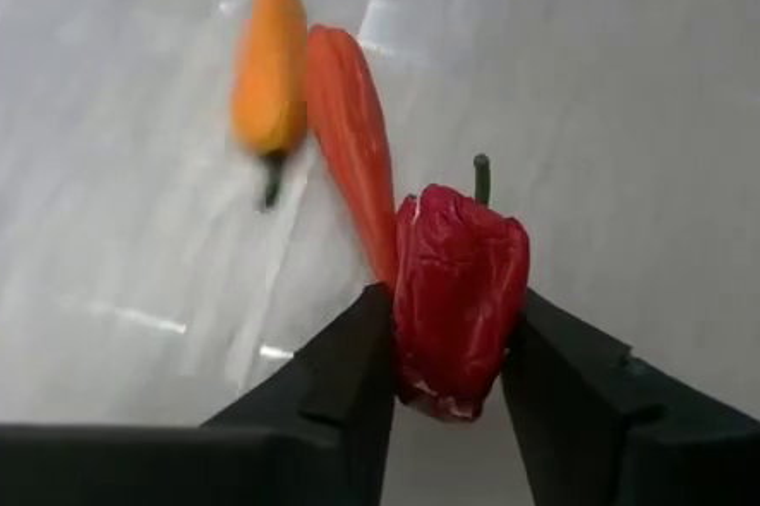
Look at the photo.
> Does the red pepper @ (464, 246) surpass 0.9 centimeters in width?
Yes.
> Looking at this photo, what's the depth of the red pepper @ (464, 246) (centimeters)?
Measured from the camera, the red pepper @ (464, 246) is 9.1 centimeters away.
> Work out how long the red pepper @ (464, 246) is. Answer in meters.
The real-world length of the red pepper @ (464, 246) comes to approximately 0.037 meters.
